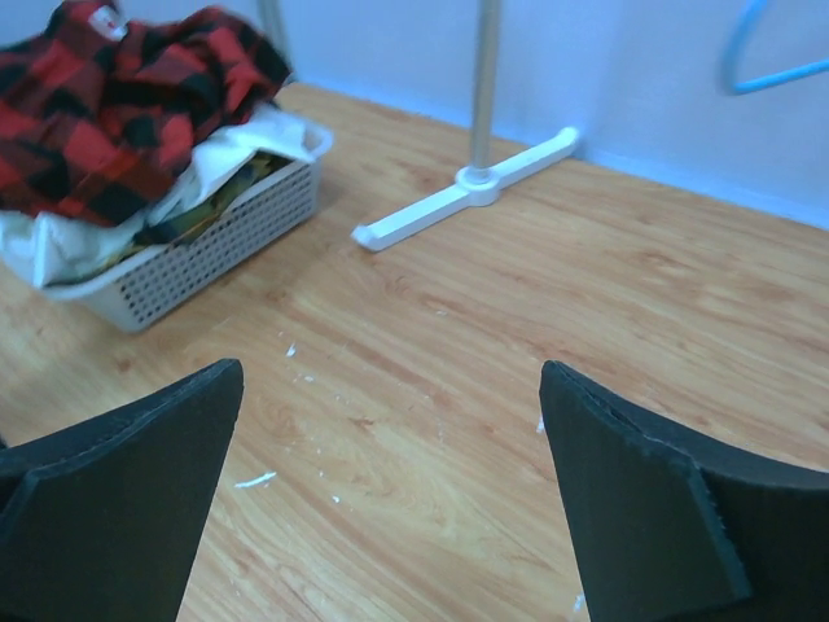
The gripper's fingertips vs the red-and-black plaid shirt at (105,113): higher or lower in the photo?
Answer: lower
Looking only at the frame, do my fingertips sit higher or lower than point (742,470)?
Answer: higher
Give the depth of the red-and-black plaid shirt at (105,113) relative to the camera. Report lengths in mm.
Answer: roughly 441 mm
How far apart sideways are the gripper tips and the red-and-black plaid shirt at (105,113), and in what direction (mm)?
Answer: left: 264 mm
